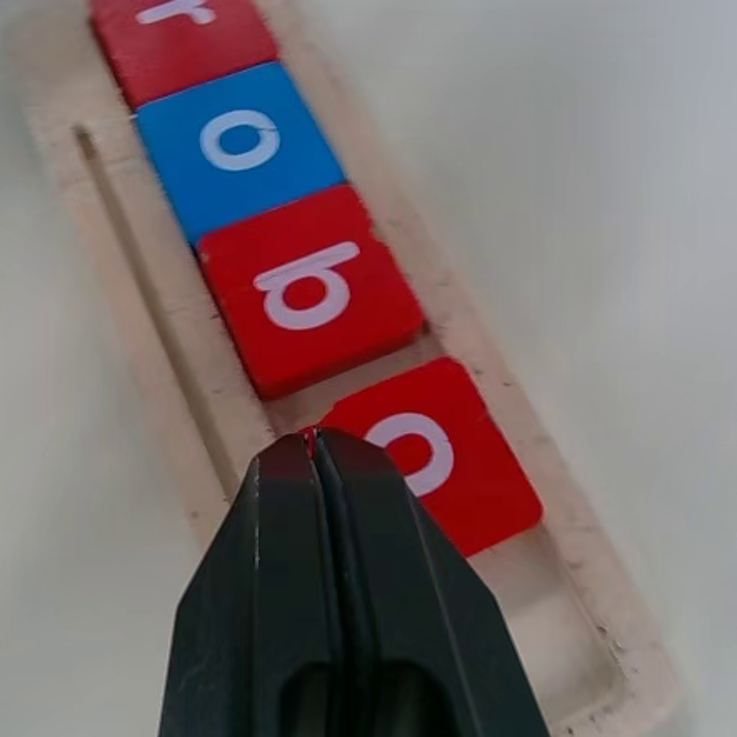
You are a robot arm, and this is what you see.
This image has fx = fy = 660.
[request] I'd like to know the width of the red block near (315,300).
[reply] ~3.2 centimeters
